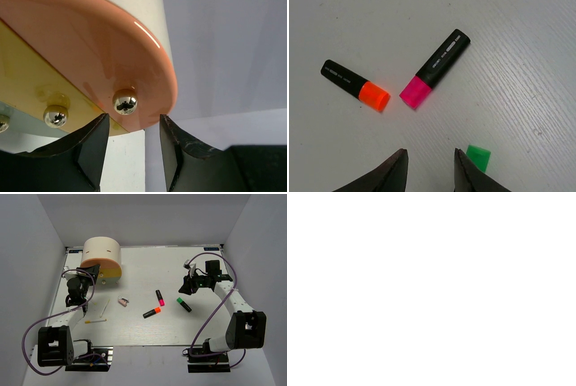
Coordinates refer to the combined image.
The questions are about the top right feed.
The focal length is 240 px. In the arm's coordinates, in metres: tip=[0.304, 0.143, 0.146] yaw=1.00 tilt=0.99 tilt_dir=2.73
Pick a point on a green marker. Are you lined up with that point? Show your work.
Green marker: at (478, 159)
Going straight down, the gripper lands at: (461, 152)
Error right in the picture ≈ 0.021 m
Error up in the picture ≈ -0.007 m
Picture right, in the arm's axes = (cos(yaw), sin(yaw)) = (cos(1.00), sin(1.00)) = (0.540, 0.841)
Picture up, in the arm's axes = (-sin(yaw), cos(yaw)) = (-0.841, 0.540)
Move = error right × picture right + error up × picture up = 0.021 × (0.540, 0.841) + (-0.007) × (-0.841, 0.540) = (0.017, 0.014) m
Goal = tip + move = (0.304, 0.143) + (0.017, 0.014) = (0.321, 0.157) m
Length of the move = √(0.017² + 0.014²) = 0.022 m
Lined up (within 0.02 m)? 0.022 ≥ 0.02, so no
